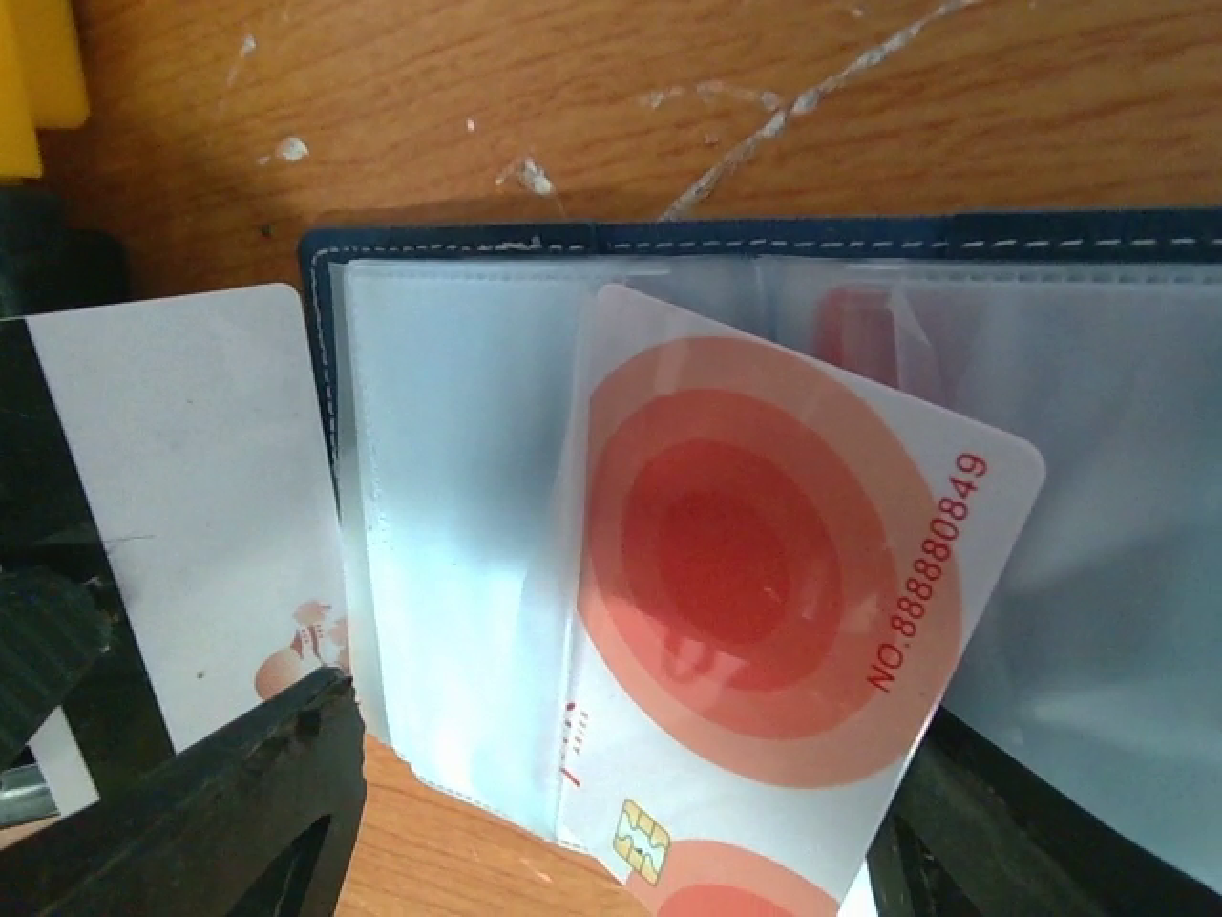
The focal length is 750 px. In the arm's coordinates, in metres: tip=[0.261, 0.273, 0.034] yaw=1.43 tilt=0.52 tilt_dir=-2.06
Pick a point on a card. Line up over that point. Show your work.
Card: pixel (804, 530)
Where the gripper would land: (639, 689)
Offset right in the image ≈ 0.020 m
Offset up in the image ≈ 0.027 m
Image right, in the arm's axes = (cos(yaw), sin(yaw)) = (cos(1.43), sin(1.43)) = (0.140, 0.990)
Image up, in the arm's axes = (-sin(yaw), cos(yaw)) = (-0.990, 0.140)
Move = offset right × image right + offset up × image up = 0.020 × (0.140, 0.990) + 0.027 × (-0.990, 0.140) = (-0.024, 0.024) m
New position = tip + move = (0.261, 0.273) + (-0.024, 0.024) = (0.237, 0.297) m
Distance to move = √((-0.024)² + 0.024²) = 0.034 m
Lined up to begin with (within 0.02 m)? 0.034 ≥ 0.02, so no
